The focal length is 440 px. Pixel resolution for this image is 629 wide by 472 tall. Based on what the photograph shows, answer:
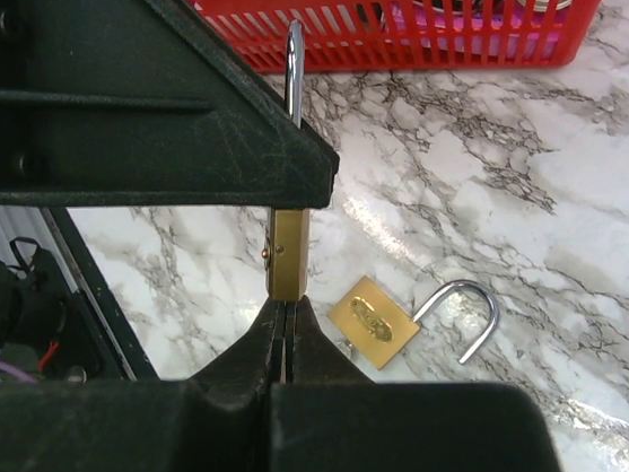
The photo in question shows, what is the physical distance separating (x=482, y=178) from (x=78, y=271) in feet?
1.55

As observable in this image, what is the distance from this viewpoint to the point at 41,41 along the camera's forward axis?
0.10m

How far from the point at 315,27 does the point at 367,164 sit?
5.28 inches

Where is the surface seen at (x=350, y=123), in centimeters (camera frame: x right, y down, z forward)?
(3.7, -11.6, 46.1)

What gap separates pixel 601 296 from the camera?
1.099ft

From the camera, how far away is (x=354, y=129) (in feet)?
1.50

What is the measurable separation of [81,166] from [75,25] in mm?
31

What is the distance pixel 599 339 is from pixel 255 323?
0.31 meters

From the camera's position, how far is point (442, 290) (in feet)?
1.20

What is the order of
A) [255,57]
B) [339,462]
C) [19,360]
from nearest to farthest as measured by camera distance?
[339,462]
[255,57]
[19,360]

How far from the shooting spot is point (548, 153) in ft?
1.25

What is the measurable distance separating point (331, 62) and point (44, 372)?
0.47 metres

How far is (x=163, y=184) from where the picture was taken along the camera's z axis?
0.11m

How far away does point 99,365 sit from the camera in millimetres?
476

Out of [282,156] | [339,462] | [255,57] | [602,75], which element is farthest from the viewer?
[255,57]

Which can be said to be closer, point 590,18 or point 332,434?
point 332,434

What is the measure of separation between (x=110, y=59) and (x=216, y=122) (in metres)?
0.03

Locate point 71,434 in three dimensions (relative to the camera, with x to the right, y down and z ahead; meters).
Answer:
(-0.018, 0.014, 0.031)

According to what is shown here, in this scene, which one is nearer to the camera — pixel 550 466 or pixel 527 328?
pixel 550 466

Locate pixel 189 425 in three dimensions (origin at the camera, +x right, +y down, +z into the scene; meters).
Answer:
(-0.011, 0.017, 0.038)

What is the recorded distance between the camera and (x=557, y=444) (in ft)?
1.04

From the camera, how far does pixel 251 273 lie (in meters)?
0.45

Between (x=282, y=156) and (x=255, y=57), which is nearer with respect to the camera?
(x=282, y=156)
